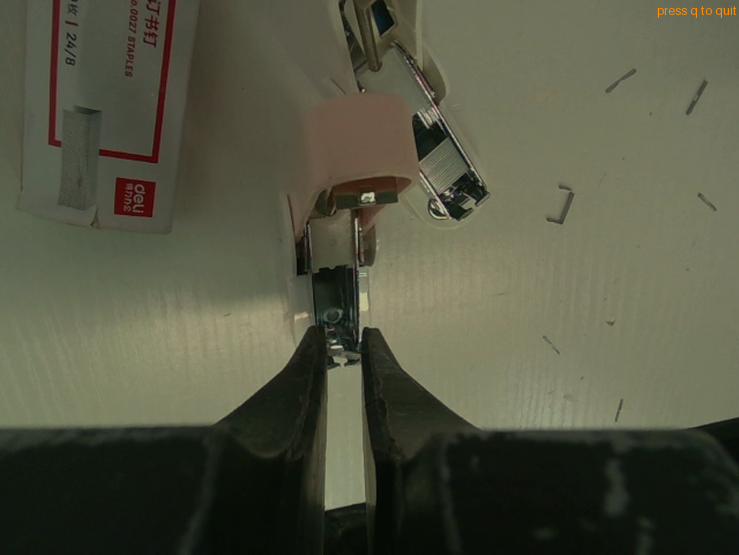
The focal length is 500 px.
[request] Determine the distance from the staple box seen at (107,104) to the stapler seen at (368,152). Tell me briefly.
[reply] Roughly 7.4 cm.
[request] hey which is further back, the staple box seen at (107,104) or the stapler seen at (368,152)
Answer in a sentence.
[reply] That's the staple box.
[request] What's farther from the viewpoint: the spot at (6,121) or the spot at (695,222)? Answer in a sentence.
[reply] The spot at (695,222) is more distant.
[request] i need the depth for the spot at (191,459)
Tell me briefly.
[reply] 3.4 cm.
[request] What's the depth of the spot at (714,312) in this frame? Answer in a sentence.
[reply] Its depth is about 22.6 cm.
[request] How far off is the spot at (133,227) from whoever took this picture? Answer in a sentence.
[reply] It's 13.5 cm away.
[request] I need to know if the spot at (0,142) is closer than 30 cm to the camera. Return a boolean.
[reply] True
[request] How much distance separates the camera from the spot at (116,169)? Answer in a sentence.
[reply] That's 12.8 cm.
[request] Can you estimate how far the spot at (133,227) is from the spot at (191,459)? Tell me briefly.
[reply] Around 11.8 cm.
